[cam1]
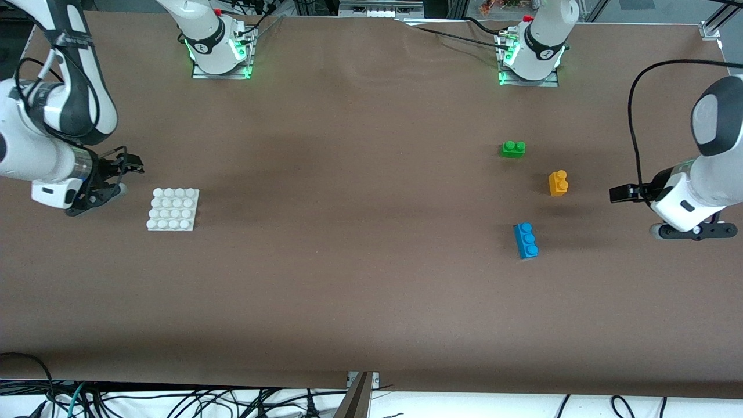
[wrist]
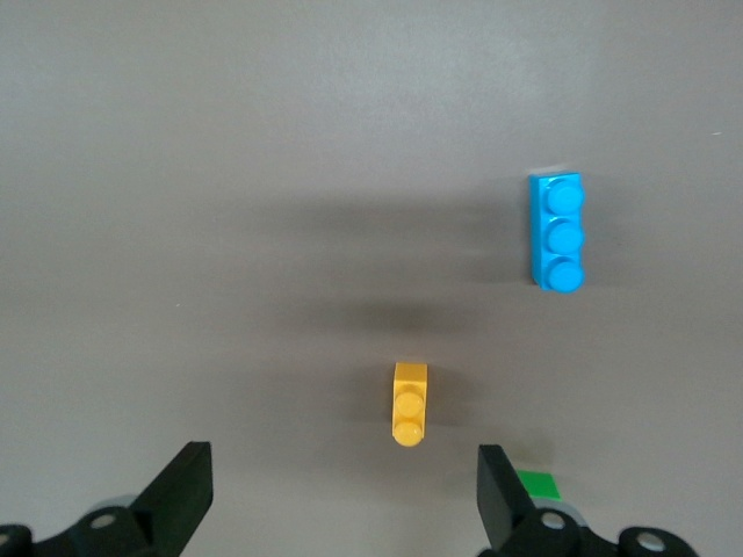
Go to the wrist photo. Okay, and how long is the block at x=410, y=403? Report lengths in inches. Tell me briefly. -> Taking its longest dimension, the block at x=410, y=403 measures about 3 inches.
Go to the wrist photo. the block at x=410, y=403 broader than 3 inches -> Nope.
